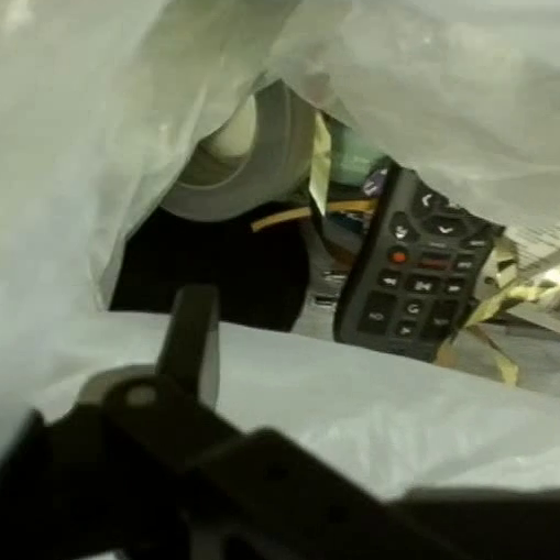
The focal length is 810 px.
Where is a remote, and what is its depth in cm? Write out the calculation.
Pixel: (415, 273)
Opposite edges: (359, 250), (475, 293)
Size in pixels = √((475 - 359)² + (293 - 250)²) = 124 px
Physical size ≈ 4.8 cm
Distance = focal length · physical size / size in pixels = 810 · 4.8 / 124 = 31.4 cm
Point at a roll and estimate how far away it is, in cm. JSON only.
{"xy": [265, 168], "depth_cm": 27.6}
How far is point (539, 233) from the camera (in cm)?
29.0
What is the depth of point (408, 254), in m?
0.291
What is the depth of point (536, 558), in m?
0.086
